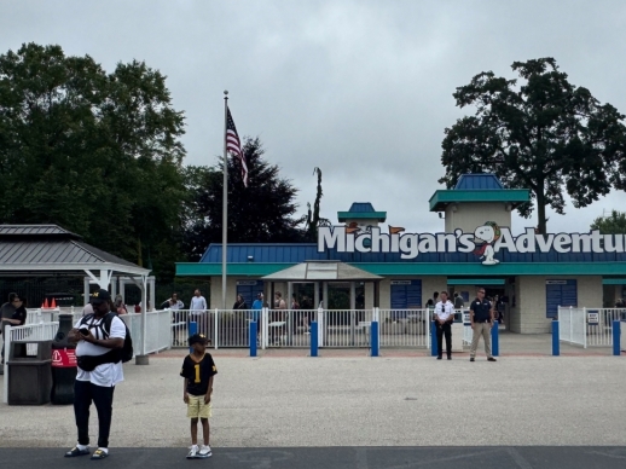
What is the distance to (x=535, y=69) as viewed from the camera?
5821 cm

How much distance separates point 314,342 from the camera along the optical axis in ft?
77.0

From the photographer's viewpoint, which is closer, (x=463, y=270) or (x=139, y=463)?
(x=139, y=463)

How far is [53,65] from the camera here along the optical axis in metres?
44.4

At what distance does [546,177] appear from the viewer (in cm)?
5719

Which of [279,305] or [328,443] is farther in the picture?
[279,305]

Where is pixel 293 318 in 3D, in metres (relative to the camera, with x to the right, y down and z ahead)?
(-0.57, 2.44, 25.28)

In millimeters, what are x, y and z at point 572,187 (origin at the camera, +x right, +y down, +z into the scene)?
(17159, -3071, 57316)

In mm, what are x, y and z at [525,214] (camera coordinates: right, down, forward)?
(14544, -1359, 59421)

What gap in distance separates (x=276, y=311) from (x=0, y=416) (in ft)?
43.8

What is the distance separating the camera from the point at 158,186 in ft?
153

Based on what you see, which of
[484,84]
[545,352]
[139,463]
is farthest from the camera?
[484,84]

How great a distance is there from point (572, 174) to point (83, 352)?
51.9 m

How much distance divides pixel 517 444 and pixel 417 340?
15280 millimetres

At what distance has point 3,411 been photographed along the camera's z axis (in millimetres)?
12853

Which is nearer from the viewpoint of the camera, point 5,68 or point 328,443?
point 328,443

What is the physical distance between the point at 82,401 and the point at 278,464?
7.31 ft

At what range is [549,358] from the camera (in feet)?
72.2

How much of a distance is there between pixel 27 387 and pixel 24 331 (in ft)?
5.64

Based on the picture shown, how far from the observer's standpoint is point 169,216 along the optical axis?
47717mm

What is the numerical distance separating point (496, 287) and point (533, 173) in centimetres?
2244

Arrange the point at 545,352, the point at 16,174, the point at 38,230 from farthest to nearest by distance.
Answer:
1. the point at 16,174
2. the point at 545,352
3. the point at 38,230

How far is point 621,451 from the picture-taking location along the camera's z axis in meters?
9.18
